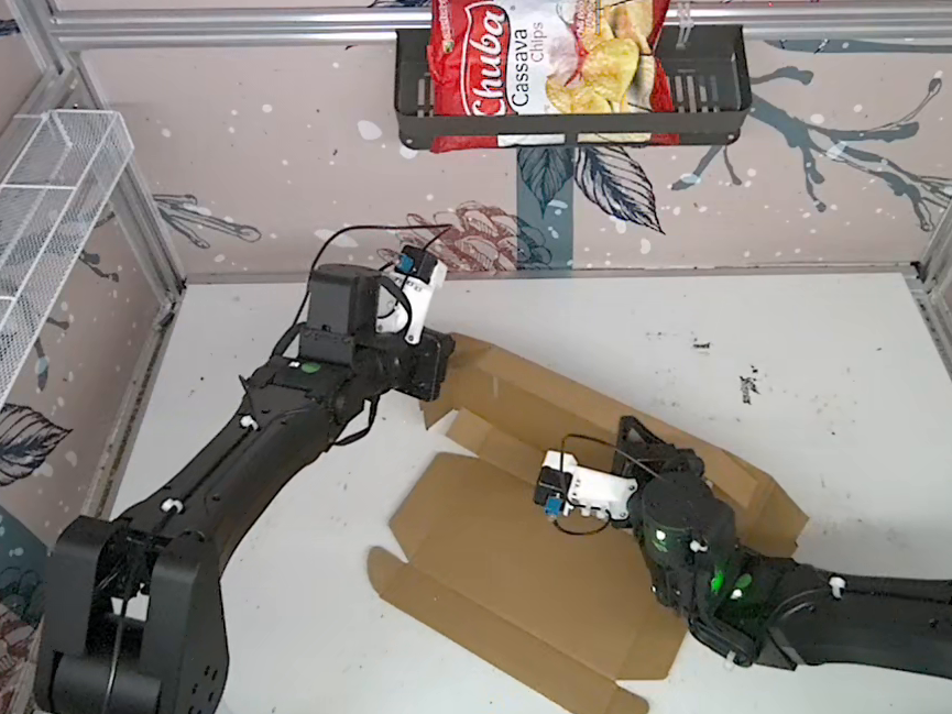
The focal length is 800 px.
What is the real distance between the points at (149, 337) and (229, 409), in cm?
24.9
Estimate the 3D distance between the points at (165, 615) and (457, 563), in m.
0.509
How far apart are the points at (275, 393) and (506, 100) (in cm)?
44.3
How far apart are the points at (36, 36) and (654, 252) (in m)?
0.866
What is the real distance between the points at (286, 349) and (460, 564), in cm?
36.8
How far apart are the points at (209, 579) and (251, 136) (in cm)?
77.6
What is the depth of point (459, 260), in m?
1.260
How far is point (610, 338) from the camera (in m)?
1.153
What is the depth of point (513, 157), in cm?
112.7
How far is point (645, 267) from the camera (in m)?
1.270
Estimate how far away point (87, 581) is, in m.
0.459
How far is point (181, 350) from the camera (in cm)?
117.8
